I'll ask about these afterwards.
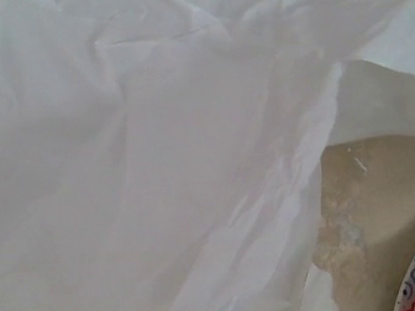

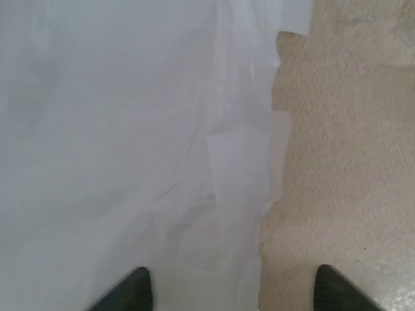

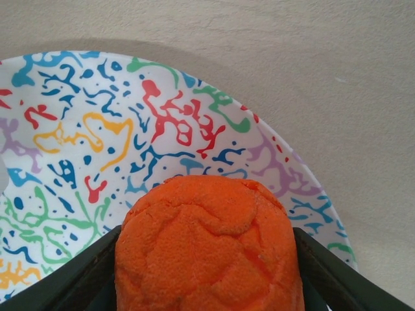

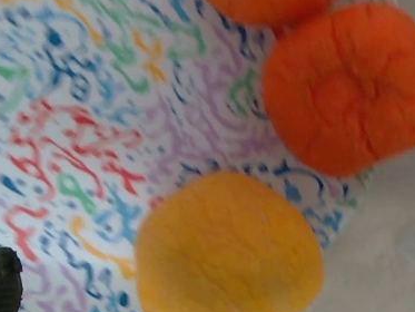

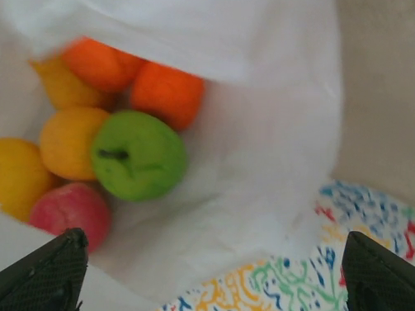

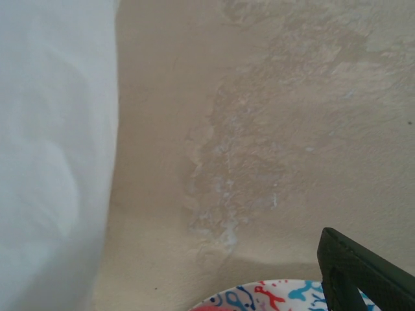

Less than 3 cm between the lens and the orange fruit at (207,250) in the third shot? nope
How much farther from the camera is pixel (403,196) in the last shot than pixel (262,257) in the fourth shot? 2.0 cm
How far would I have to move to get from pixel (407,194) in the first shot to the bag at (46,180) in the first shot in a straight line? about 21.2 cm
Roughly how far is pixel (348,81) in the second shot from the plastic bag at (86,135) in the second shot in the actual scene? about 9.8 cm
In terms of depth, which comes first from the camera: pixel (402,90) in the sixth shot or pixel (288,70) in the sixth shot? pixel (402,90) in the sixth shot
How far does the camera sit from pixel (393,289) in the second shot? about 11.9 cm
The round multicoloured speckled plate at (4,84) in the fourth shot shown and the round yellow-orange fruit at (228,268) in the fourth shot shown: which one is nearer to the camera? the round yellow-orange fruit
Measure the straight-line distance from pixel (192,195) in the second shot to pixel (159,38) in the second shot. about 5.9 cm
